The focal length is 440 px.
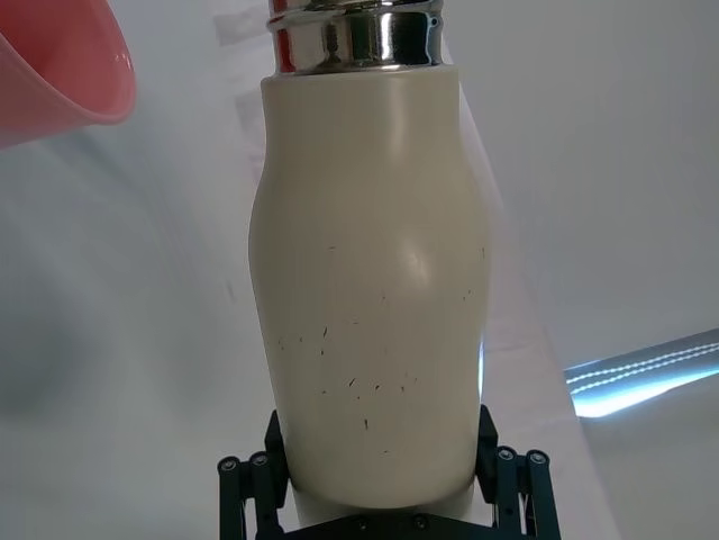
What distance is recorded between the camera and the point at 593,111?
2.258 feet

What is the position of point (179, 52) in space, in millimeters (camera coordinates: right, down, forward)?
(-187, -229, 447)

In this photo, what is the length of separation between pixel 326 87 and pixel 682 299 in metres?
0.858

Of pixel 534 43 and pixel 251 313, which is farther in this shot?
pixel 534 43

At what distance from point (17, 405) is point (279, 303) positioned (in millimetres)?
125

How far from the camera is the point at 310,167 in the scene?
98mm

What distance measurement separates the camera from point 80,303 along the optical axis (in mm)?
208

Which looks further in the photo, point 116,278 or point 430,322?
point 116,278

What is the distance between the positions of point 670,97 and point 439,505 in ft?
2.621

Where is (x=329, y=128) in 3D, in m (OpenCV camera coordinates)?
(-0.007, -0.032, 0.095)

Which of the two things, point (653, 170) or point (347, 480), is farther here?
point (653, 170)

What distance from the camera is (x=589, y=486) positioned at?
1.745ft

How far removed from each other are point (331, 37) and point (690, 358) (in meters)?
0.880

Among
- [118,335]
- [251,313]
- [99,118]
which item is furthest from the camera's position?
[251,313]

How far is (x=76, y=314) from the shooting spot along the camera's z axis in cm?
20.3

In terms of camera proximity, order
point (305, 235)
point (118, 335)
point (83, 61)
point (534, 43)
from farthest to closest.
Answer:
point (534, 43)
point (118, 335)
point (83, 61)
point (305, 235)

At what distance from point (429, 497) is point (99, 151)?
10.21 inches

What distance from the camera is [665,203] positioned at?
71.9 cm

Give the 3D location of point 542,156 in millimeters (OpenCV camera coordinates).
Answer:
(284, -191, 699)

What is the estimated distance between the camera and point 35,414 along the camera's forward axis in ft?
0.549

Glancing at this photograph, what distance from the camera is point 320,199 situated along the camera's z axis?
0.324ft

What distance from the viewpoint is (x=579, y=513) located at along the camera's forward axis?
52.9 cm

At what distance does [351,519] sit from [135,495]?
13.0 centimetres
